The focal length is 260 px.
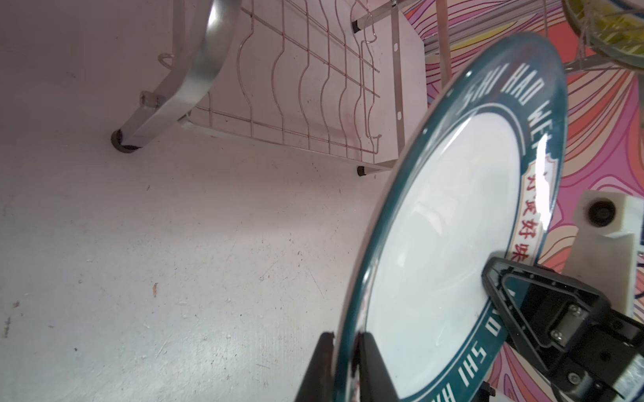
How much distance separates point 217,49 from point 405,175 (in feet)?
0.305

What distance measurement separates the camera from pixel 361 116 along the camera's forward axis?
43.8cm

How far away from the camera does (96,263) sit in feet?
0.620

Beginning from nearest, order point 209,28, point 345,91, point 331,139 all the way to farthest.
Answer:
point 209,28 < point 331,139 < point 345,91

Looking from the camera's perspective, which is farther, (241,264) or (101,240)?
(241,264)

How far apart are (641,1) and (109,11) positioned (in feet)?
1.180

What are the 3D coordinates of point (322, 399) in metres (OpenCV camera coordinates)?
(0.001, 0.046, 0.066)

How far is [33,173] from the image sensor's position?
17.1 cm

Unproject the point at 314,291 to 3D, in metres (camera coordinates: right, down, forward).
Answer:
(-0.008, 0.107, 0.339)

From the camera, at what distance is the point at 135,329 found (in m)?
0.202

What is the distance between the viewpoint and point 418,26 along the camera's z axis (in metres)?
0.710

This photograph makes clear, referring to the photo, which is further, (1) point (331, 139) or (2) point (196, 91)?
(1) point (331, 139)

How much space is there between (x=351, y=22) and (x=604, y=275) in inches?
17.41

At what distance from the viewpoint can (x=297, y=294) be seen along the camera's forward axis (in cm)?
31.8

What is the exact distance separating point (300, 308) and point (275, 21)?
31.5cm

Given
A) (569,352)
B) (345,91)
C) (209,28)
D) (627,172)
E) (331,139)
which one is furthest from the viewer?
(627,172)

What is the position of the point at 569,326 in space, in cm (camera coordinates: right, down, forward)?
(17.2, 8.2, 16.8)

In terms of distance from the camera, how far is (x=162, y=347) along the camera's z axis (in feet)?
0.702

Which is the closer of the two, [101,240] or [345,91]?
[101,240]

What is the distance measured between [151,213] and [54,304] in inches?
2.75

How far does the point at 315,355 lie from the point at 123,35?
24.4 centimetres

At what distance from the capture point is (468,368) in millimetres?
177

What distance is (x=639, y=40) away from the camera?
173mm
